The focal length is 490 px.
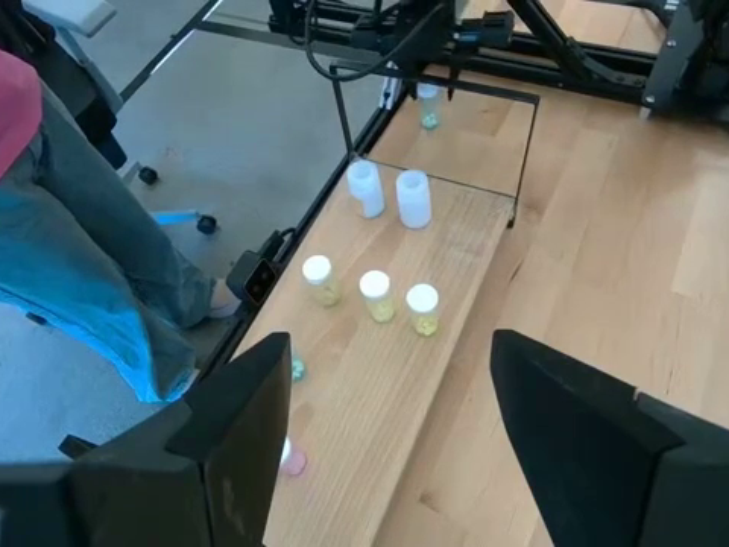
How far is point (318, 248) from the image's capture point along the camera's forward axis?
1.762ft

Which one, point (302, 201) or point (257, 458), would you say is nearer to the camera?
point (257, 458)

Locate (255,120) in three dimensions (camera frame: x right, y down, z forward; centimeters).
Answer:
(-46.3, -64.9, 206.2)

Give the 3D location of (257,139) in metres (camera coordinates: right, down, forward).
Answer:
(-0.444, -0.555, 2.003)

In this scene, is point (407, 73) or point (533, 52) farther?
point (533, 52)

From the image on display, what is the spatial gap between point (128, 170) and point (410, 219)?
188.6 cm

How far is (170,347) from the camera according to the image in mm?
1289

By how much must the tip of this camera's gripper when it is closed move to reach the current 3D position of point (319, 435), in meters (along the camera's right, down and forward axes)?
(-0.048, 0.127, 0.328)

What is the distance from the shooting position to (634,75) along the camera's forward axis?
62.0 cm

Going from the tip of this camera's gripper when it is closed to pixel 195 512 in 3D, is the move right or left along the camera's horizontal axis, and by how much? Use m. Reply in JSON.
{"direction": "left", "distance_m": 0.027}

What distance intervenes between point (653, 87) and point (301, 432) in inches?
22.46

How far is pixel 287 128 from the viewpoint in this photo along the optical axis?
6.575 feet

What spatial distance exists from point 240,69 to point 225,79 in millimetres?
89

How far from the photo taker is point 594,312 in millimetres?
500

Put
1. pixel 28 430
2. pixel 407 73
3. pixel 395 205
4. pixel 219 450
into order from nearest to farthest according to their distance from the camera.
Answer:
pixel 219 450 < pixel 395 205 < pixel 407 73 < pixel 28 430

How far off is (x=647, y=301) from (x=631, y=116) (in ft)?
0.85

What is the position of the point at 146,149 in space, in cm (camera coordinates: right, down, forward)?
(-94.7, -53.7, 208.4)

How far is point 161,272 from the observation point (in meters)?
1.27

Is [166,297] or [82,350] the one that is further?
[82,350]

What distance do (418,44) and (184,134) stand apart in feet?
5.91

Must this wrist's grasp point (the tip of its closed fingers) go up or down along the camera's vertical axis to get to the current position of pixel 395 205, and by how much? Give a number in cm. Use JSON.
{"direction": "up", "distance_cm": 9.4}

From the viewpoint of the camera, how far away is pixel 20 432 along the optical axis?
1481 millimetres

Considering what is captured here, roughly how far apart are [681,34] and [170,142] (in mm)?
1951

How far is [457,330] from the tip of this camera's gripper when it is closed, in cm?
36.8

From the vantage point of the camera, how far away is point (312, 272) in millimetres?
448

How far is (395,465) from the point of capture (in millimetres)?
415

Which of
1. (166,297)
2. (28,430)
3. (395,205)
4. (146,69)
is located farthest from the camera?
(146,69)
